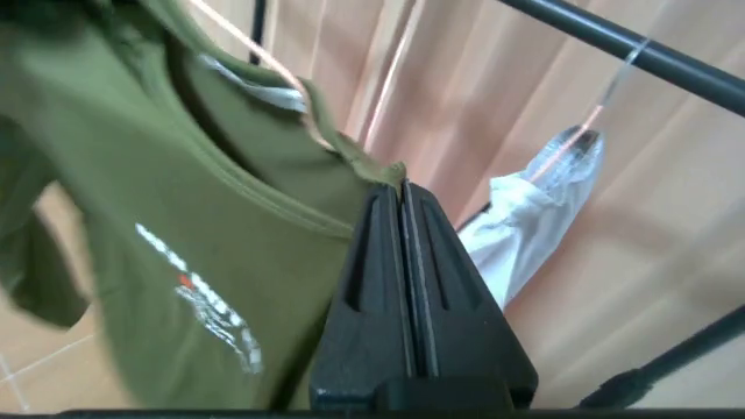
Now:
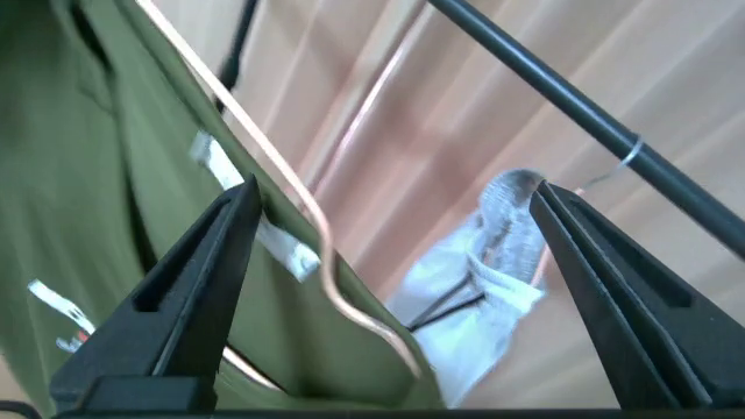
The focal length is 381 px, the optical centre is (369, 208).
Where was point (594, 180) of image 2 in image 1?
[625, 113]
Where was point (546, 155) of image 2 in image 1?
[570, 98]
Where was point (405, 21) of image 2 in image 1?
[407, 1]
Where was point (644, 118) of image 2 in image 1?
[666, 35]
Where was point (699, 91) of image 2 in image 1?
out of view
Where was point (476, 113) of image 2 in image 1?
[492, 73]
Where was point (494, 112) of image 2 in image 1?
[509, 67]
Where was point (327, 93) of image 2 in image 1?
[347, 88]
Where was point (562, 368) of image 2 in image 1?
[632, 314]
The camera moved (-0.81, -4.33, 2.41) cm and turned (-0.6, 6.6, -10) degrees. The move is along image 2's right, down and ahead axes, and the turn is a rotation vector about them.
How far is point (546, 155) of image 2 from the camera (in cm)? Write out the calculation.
In image 1: (570, 98)
Lens distortion: small
Corrected for the turn = (570, 98) rotated by (0.6, -6.6, 10) degrees = (533, 131)
Disparity in y = 131 - 155 = -24 px
Pixels from centre = 131 - 208 = -77 px
Depth = (focal length * move down - pixels from centre * move ahead) / disparity = (381 * (-4.33) - (-77) * 2.41) / (-24) = (-1649.73 - (-185.57)) / (-24) = -1464.16 / (-24) = 61.0 cm
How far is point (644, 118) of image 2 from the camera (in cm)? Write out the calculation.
In image 1: (666, 35)
Lens distortion: small
Corrected for the turn = (666, 35) rotated by (0.6, -6.6, 10) degrees = (625, 91)
Disparity in y = 91 - 118 = -27 px
Pixels from centre = 91 - 208 = -117 px
Depth = (focal length * move down - pixels from centre * move ahead) / disparity = (381 * (-4.33) - (-117) * 2.41) / (-27) = (-1649.73 - (-281.97)) / (-27) = -1367.76 / (-27) = 50.7 cm
